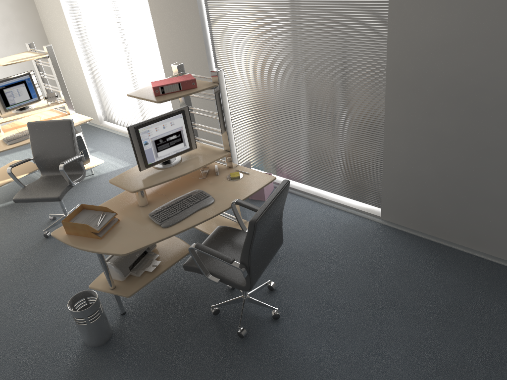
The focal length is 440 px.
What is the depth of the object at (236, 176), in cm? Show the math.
Opposite edges: (227, 178), (243, 174)
Physical size ≈ 13.5 cm
Size in the image = √((243 − 227)² + (178 − 174)²) = 16 px
Distance from the camera = focal length × physical size / size in the image = 440 × 13.5 / 16 = 371.2 cm
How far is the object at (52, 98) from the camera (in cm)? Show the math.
Opposite edges: (45, 99), (57, 96)
Physical size ≈ 15.1 cm
Size in the image = √((57 − 45)² + (99 − 96)²) = 12 px
Distance from the camera = focal length × physical size / size in the image = 440 × 15.1 / 12 = 553.7 cm
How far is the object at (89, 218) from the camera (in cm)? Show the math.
Opposite edges: (65, 217), (112, 219)
Physical size ≈ 33.6 cm
Size in the image = √((112 − 65)² + (219 − 217)²) = 47 px
Distance from the camera = focal length × physical size / size in the image = 440 × 33.6 / 47 = 314.6 cm
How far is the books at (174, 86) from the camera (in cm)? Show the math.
Opposite edges: (152, 89), (196, 80)
Physical size ≈ 33.8 cm
Size in the image = √((196 − 152)² + (89 − 80)²) = 45 px
Distance from the camera = focal length × physical size / size in the image = 440 × 33.8 / 45 = 330.5 cm
